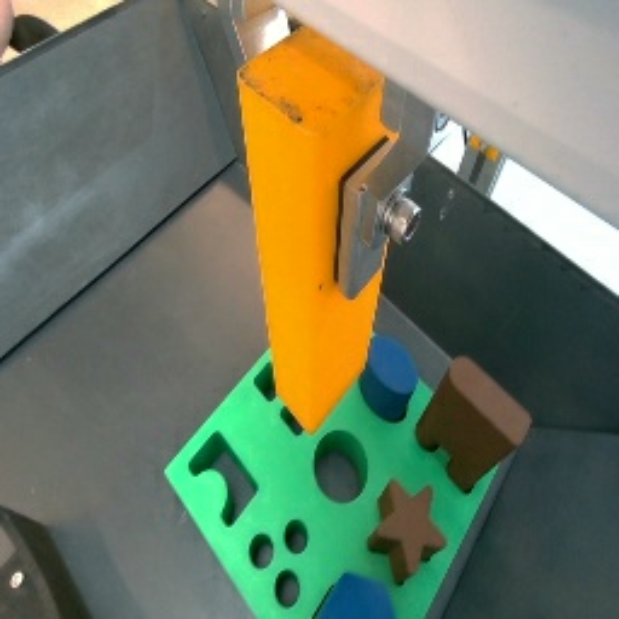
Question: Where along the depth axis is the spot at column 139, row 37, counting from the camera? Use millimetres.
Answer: 522 millimetres

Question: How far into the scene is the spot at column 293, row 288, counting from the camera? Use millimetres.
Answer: 155 millimetres

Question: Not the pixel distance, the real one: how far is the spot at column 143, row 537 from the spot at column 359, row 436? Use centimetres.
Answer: 22.8 centimetres

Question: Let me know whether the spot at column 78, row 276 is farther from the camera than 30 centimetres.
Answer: Yep

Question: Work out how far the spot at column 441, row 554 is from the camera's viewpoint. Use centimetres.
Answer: 32.9 centimetres

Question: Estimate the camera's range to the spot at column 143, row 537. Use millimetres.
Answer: 374 millimetres

